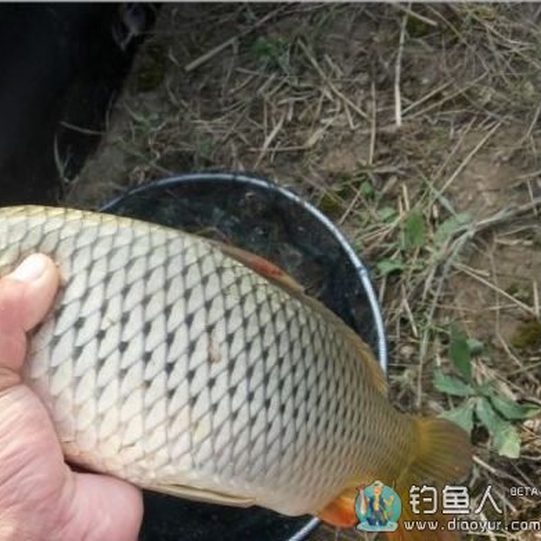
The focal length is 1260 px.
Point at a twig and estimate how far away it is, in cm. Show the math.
Pixel: (400, 71)
Edges: (397, 126), (408, 3)
Apparent size = √((408 − 397)² + (126 − 3)²) = 123 px
Real size ≈ 10.0 cm
Distance from the camera = focal length × real size ÷ apparent size = 1260 × 10.0 ÷ 123 = 102.4 cm
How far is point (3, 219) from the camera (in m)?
0.712
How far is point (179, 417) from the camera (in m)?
0.695
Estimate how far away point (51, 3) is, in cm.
102.3
